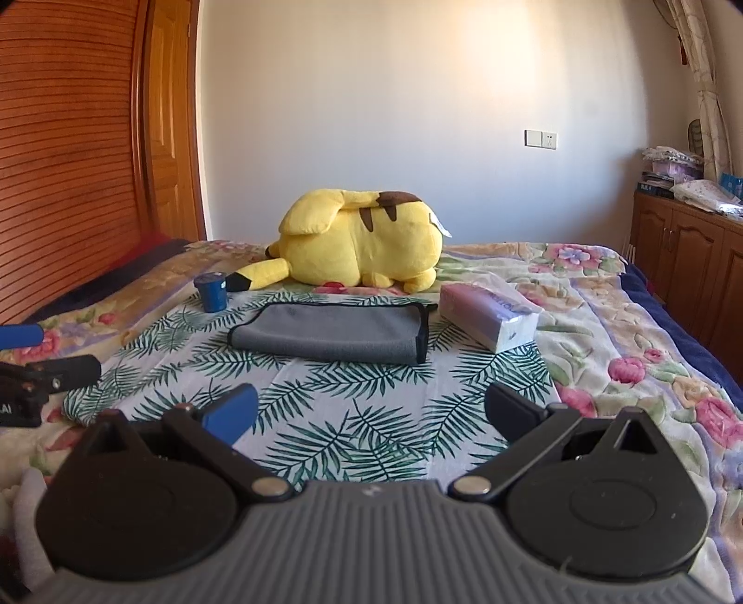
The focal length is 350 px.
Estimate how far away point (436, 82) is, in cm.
143.7
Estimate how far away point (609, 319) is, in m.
0.599
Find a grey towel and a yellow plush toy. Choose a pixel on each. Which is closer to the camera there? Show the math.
Grey towel: pixel (313, 330), depth ≈ 53.8 cm
Yellow plush toy: pixel (349, 238), depth ≈ 76.8 cm
Compare the depths: 53.8 < 76.8
Closer to the camera: grey towel
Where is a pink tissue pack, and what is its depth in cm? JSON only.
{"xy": [491, 311], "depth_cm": 48.2}
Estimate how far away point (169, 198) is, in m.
1.600
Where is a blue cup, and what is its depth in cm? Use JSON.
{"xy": [210, 284], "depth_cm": 60.5}
